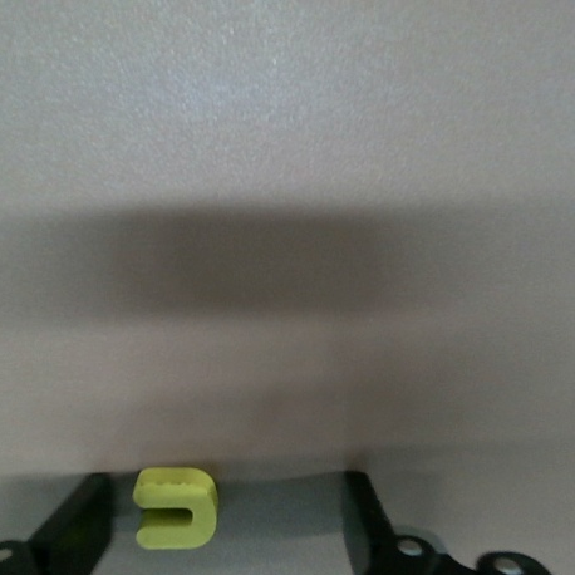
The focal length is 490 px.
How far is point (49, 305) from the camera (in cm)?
13.2
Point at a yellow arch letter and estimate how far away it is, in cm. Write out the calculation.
Position in the image: (176, 507)
Opposite edges: (176, 467), (176, 549)
Size in the image = 549 - 467 = 82 px
Real size ≈ 2.4 cm
Distance from the camera = focal length × real size / size in the image = 490 × 2.4 / 82 = 14.3 cm
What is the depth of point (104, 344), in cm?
13.5
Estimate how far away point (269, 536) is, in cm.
15.3
